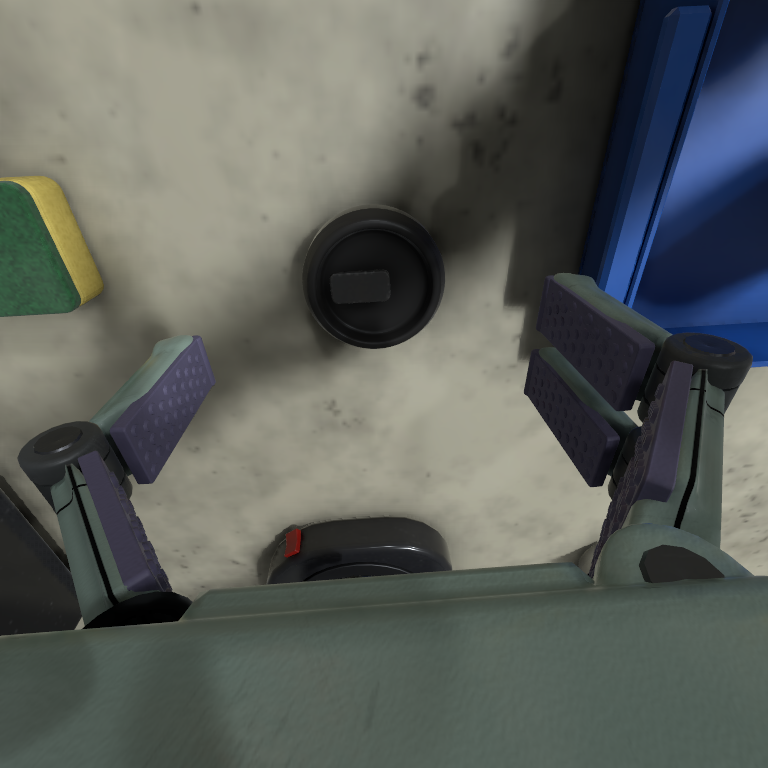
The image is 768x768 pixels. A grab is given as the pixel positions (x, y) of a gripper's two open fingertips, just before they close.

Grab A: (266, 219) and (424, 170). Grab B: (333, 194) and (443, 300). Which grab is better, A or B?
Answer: B

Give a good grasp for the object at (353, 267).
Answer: [[299, 279], [447, 266]]

